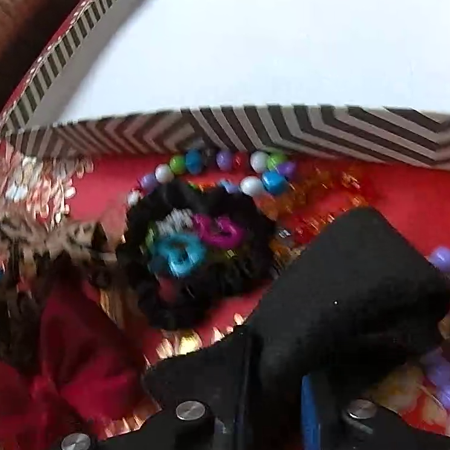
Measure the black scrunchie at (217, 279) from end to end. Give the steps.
Real span ~ 5.2 cm
Opposite edges: (157, 187), (227, 297)
Span in pixels = sqrt((227 - 157)**2 + (297 - 187)**2) = 130 px
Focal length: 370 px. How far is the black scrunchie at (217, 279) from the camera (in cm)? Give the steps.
Distance from the camera = focal length * real span / span in pixels = 370 * 5.2 / 130 = 14.8 cm
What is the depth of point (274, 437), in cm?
11.3
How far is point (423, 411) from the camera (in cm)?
11.3
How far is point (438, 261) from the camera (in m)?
0.126
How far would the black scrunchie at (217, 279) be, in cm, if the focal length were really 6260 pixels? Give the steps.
Distance from the camera = focal length * real span / span in pixels = 6260 * 5.2 / 130 = 250.4 cm
